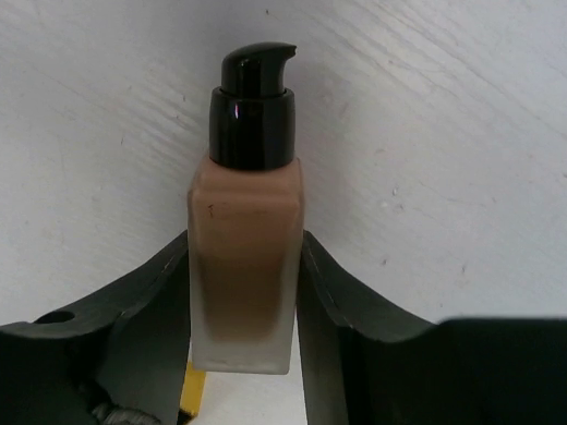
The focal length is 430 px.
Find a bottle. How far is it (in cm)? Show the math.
Pixel: (246, 191)
Edge pixels: (189, 208), (303, 208)
Size in pixels = 303 - 189 = 114 px
Physical size ~ 3.0 cm
Distance from the camera = focal length * physical size / size in pixels = 430 * 3.0 / 114 = 11.3 cm
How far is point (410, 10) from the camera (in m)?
0.124
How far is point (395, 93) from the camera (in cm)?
13.4
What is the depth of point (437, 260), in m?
0.159
